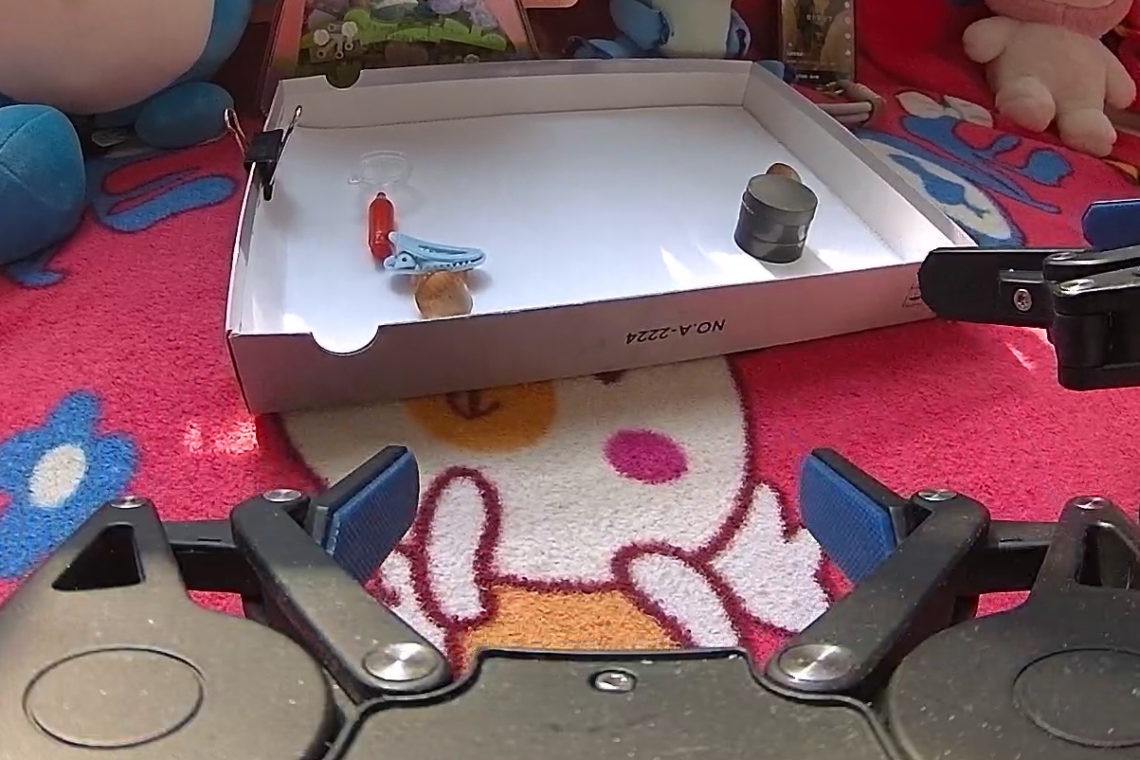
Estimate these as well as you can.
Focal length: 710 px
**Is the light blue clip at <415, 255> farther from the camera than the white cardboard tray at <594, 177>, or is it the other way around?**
The white cardboard tray is further.

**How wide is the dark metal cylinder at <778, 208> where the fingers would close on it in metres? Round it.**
It's about 0.03 m across.

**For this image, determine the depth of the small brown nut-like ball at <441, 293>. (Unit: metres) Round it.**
0.25 m.

